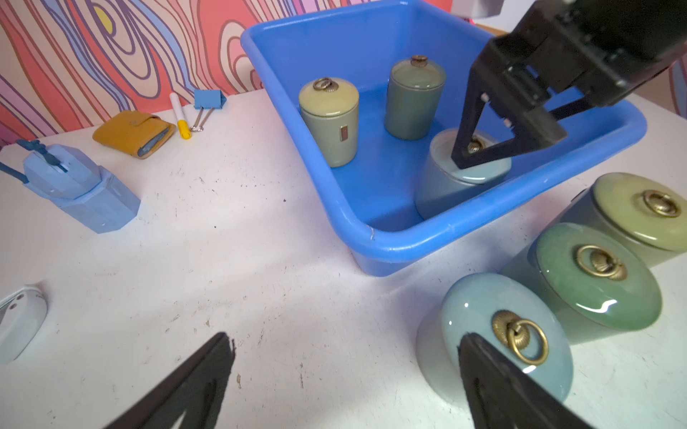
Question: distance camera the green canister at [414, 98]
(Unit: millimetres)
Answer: 340

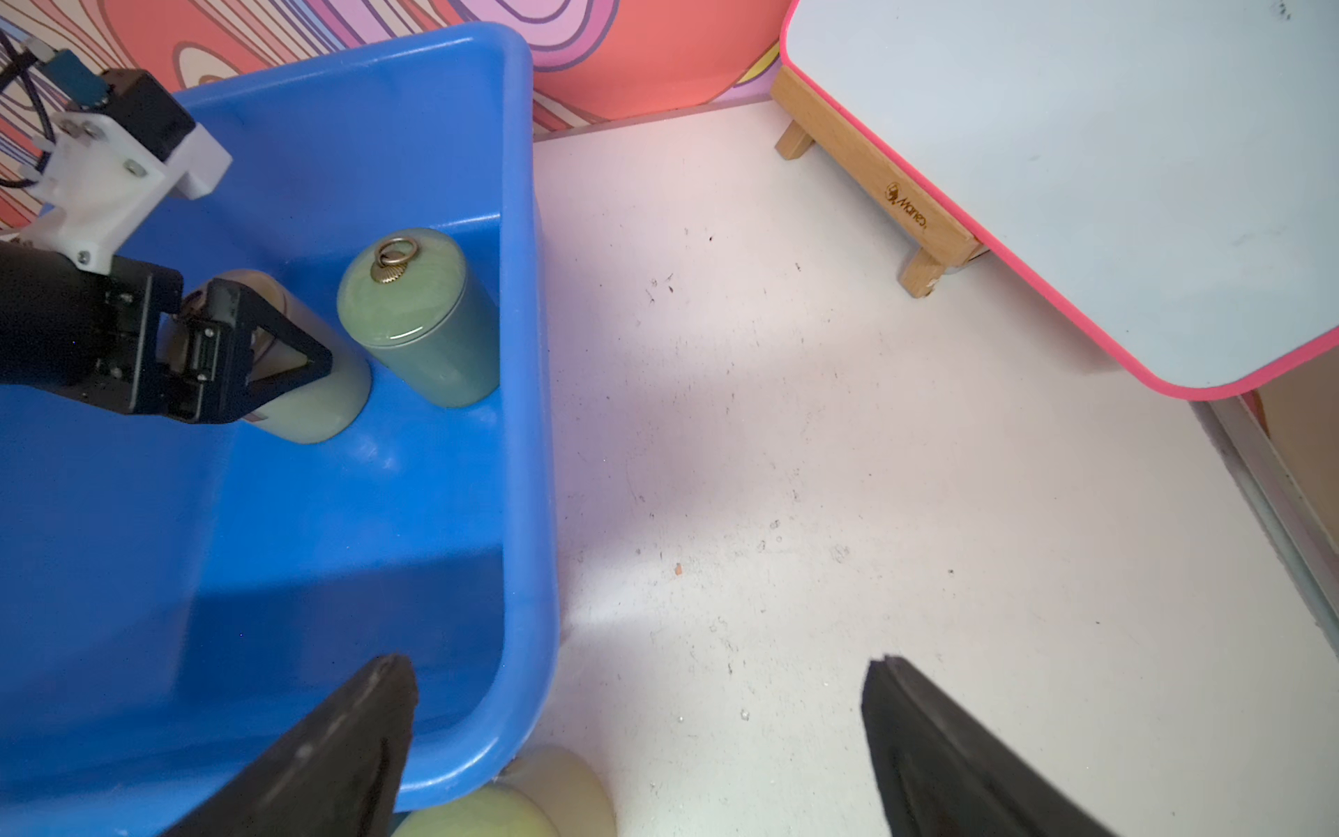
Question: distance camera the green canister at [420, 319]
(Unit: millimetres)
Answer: 272

